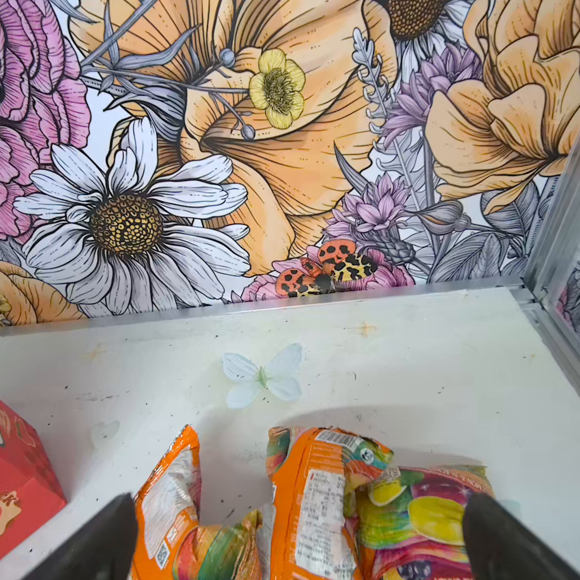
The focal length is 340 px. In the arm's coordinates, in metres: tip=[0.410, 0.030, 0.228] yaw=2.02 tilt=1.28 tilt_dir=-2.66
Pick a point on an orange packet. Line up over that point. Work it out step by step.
Orange packet: at (194, 565)
Where the gripper would land: below the image
Offset right in the image ~ -0.084 m
Offset up in the image ~ 0.024 m
Image right, in the arm's axes = (cos(yaw), sin(yaw)) = (cos(2.02), sin(2.02)) = (-0.434, 0.901)
Image up, in the arm's axes = (-sin(yaw), cos(yaw)) = (-0.901, -0.434)
Move = offset right * image right + offset up * image up = -0.084 * (-0.434, 0.901) + 0.024 * (-0.901, -0.434) = (0.015, -0.086) m
Target = tip + move = (0.410, 0.030) + (0.015, -0.086) = (0.425, -0.056) m
Length of the move = sqrt(0.015**2 + (-0.086)**2) = 0.087 m
Already lined up (within 0.02 m)? 0.087 >= 0.02, so no
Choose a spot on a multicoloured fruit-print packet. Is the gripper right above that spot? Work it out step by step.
Multicoloured fruit-print packet: at (415, 565)
Where the gripper would land: below the image
Offset right in the image ~ 0.058 m
Offset up in the image ~ 0.025 m
Image right, in the arm's axes = (cos(yaw), sin(yaw)) = (cos(2.02), sin(2.02)) = (-0.434, 0.901)
Image up, in the arm's axes = (-sin(yaw), cos(yaw)) = (-0.901, -0.434)
Move = offset right * image right + offset up * image up = 0.058 * (-0.434, 0.901) + 0.025 * (-0.901, -0.434) = (-0.048, 0.041) m
Target = tip + move = (0.410, 0.030) + (-0.048, 0.041) = (0.362, 0.071) m
Length of the move = sqrt((-0.048)**2 + 0.041**2) = 0.063 m
Lined up (within 0.02 m)? 0.063 >= 0.02, so no
